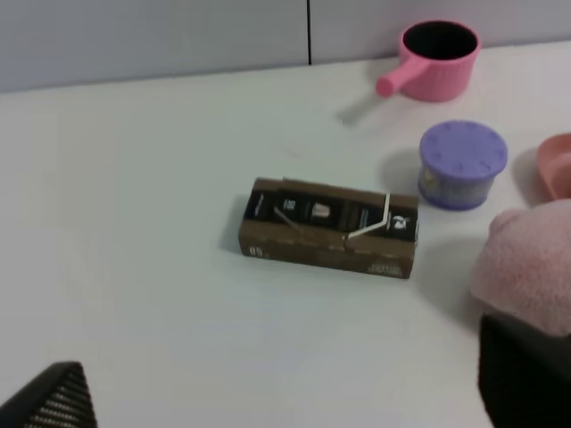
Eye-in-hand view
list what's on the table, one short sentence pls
There's a pink toy pan, a purple tub, a brown and black box, a fuzzy pink object and part of a reddish-pink item at the right edge.
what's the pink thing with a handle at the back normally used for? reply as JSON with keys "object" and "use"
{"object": "toy saucepan", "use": "pretend cooking"}
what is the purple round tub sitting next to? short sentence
The purple tub is on the white table, just right of the brown and black box and in front of the pink pan.
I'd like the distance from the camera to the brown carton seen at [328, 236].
47 cm
